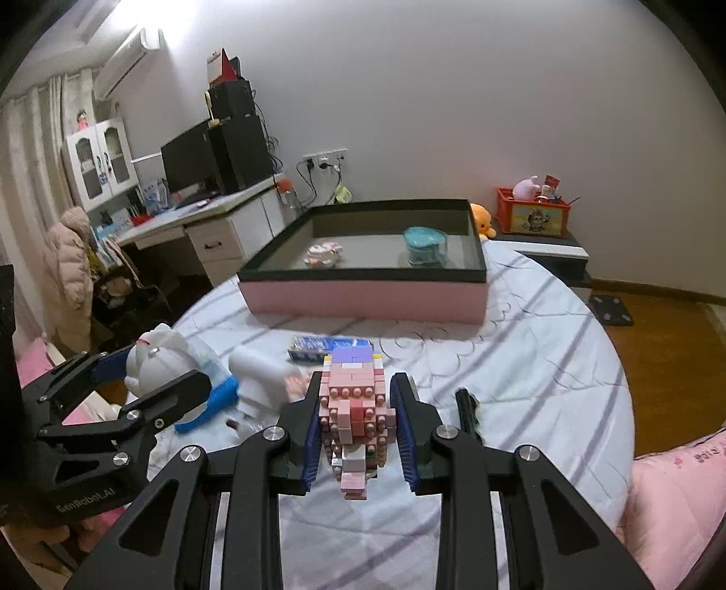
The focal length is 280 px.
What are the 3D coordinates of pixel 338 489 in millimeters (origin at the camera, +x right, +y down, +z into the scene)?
(-13, 119, 159)

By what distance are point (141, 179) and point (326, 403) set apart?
266.3 centimetres

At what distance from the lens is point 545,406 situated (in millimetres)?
172

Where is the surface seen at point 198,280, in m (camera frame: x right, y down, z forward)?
(-1.386, -0.265, 2.153)

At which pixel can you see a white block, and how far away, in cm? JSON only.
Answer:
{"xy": [261, 379], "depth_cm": 20.2}

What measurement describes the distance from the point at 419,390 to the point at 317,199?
1.434m

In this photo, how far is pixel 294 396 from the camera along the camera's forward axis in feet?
0.598

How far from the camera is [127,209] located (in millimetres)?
1716

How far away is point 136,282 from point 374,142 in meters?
1.650

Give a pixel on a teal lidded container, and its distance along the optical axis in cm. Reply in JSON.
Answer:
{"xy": [424, 245], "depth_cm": 33.8}

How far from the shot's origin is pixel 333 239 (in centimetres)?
48.2

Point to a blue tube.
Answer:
(213, 402)

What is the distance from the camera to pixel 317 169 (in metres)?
1.338

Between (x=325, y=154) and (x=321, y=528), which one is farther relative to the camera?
(x=325, y=154)

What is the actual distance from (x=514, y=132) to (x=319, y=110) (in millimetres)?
962

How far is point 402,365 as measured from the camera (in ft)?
0.787

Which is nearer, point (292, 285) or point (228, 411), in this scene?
point (228, 411)

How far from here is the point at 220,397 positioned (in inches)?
8.74

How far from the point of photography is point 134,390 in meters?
0.128

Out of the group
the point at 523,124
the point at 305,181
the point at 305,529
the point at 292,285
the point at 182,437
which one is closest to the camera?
the point at 305,529
